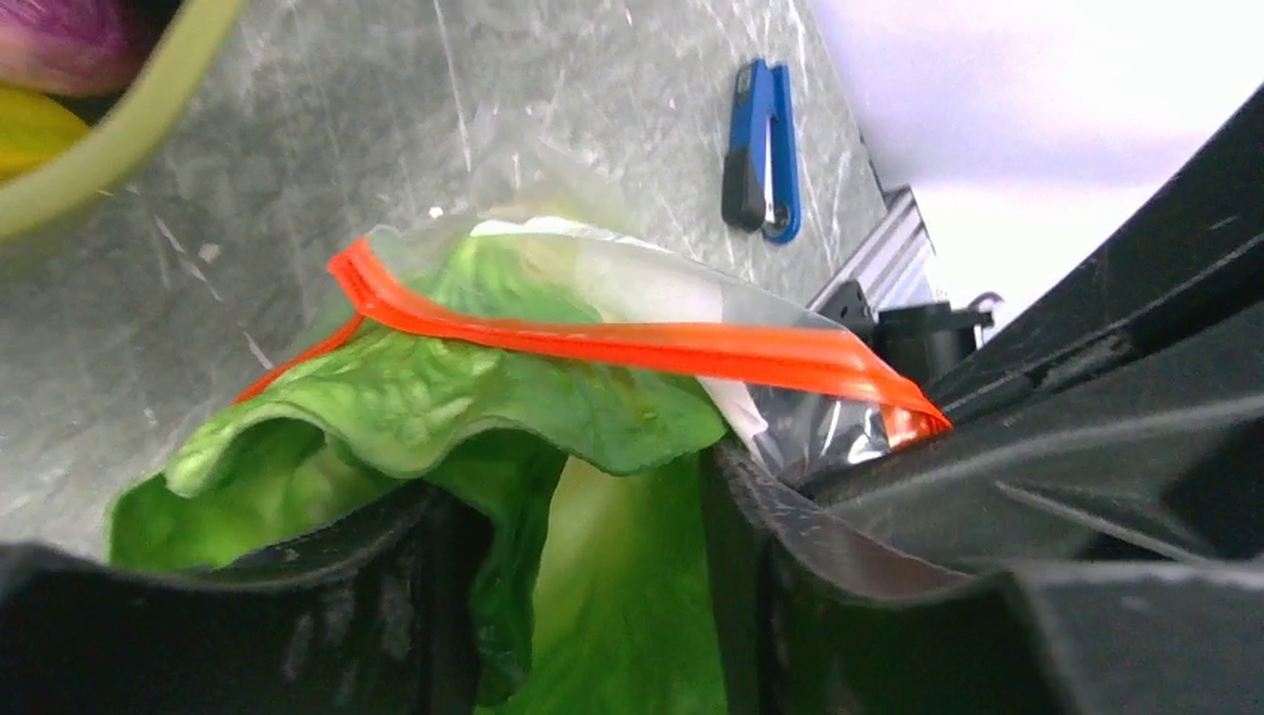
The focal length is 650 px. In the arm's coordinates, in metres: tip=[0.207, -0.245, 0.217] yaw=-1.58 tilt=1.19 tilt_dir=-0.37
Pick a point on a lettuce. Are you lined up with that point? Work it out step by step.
Lettuce: at (433, 402)
Spot straight below the gripper: (325, 447)
Gap right in the picture ≈ -0.047 m (measured in the arm's xy plane; from this camera angle, the point appears right of the landing spot)
Gap up in the picture ≈ 0.005 m
Picture right, in the arm's axes = (cos(yaw), sin(yaw)) = (cos(-1.58), sin(-1.58)) = (-0.009, -1.000)
Picture up, in the arm's axes = (-sin(yaw), cos(yaw)) = (1.000, -0.009)
Move = gap right * picture right + gap up * picture up = -0.047 * (-0.009, -1.000) + 0.005 * (1.000, -0.009) = (0.005, 0.047) m
New position = tip + move = (0.207, -0.245) + (0.005, 0.047) = (0.212, -0.198) m
Length of the move = sqrt(0.005^2 + 0.047^2) = 0.047 m
Lined up (within 0.02 m)? 0.047 >= 0.02, so no
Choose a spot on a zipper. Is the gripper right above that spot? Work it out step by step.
Zipper: at (626, 346)
Spot straight below the gripper: (325, 447)
Gap right in the picture ≈ -0.021 m (measured in the arm's xy plane; from this camera angle, the point appears right of the landing spot)
Gap up in the picture ≈ 0.015 m
Picture right, in the arm's axes = (cos(yaw), sin(yaw)) = (cos(-1.58), sin(-1.58)) = (-0.009, -1.000)
Picture up, in the arm's axes = (-sin(yaw), cos(yaw)) = (1.000, -0.009)
Move = gap right * picture right + gap up * picture up = -0.021 * (-0.009, -1.000) + 0.015 * (1.000, -0.009) = (0.015, 0.021) m
New position = tip + move = (0.207, -0.245) + (0.015, 0.021) = (0.222, -0.224) m
Length of the move = sqrt(0.015^2 + 0.021^2) = 0.026 m
Lined up (within 0.02 m)? 0.026 >= 0.02, so no
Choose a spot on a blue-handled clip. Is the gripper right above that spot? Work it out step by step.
Blue-handled clip: at (760, 149)
Spot straight below the gripper: (325, 447)
Gap right in the picture ≈ 0.299 m
Gap up in the picture ≈ 0.245 m
Picture right, in the arm's axes = (cos(yaw), sin(yaw)) = (cos(-1.58), sin(-1.58)) = (-0.009, -1.000)
Picture up, in the arm's axes = (-sin(yaw), cos(yaw)) = (1.000, -0.009)
Move = gap right * picture right + gap up * picture up = 0.299 * (-0.009, -1.000) + 0.245 * (1.000, -0.009) = (0.242, -0.301) m
New position = tip + move = (0.207, -0.245) + (0.242, -0.301) = (0.449, -0.546) m
Length of the move = sqrt(0.242^2 + (-0.301)^2) = 0.386 m
Lined up (within 0.02 m)? 0.386 >= 0.02, so no
